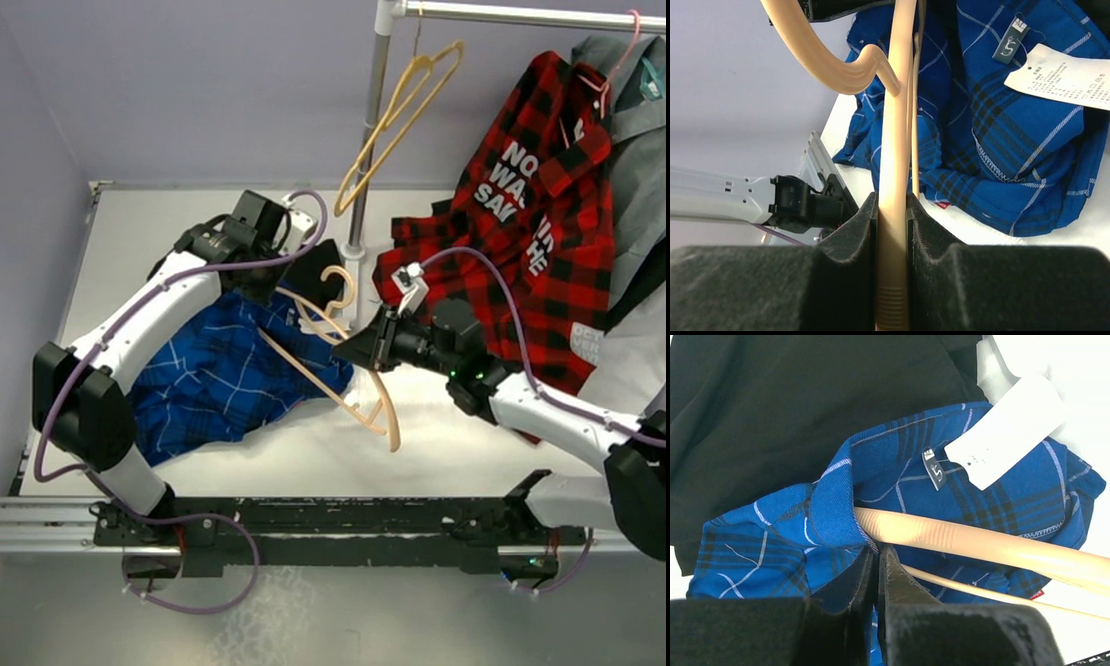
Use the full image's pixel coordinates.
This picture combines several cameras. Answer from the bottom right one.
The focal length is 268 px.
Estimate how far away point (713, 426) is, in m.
0.238
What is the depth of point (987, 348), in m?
0.241
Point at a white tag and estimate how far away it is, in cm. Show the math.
Pixel: (1008, 424)
Endpoints: (965, 469), (1055, 389)
Size in pixels = √((1055 − 965)² + (469 − 389)²) = 120 px
Physical size ≈ 9.9 cm
Distance from the camera = focal length × physical size / size in pixels = 268 × 9.9 / 120 = 22.1 cm
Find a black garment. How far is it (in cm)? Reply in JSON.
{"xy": [773, 417], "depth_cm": 23.5}
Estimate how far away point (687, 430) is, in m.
0.233
